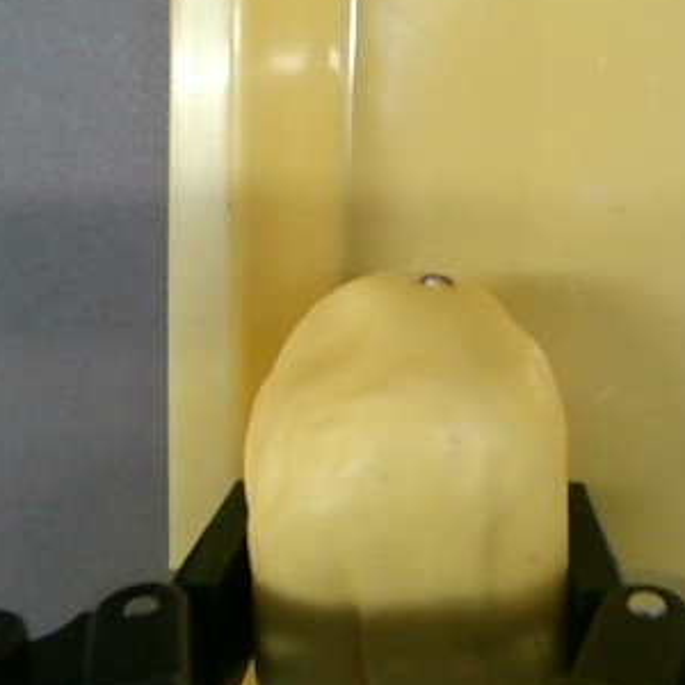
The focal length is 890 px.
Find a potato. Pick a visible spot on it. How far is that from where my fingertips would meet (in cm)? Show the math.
Where the fingertips would meet: at (412, 565), depth: about 16.4 cm
Potato: at (398, 482), depth: about 12.1 cm
Ahead = object depth - fingertip depth = 12.1 - 16.4 = -4.3 cm
Right of the fingertips: about 0.1 cm
Down from the fingertips: about -2.8 cm
Total distance = sqrt(ahead^2 + right^2 + down^2) = sqrt((-4.3)^2 + 0.1^2 + (-2.8)^2) = 5.1 cm
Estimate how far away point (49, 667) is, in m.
0.109
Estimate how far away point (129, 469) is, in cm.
20.1
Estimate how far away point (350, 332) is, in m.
0.137
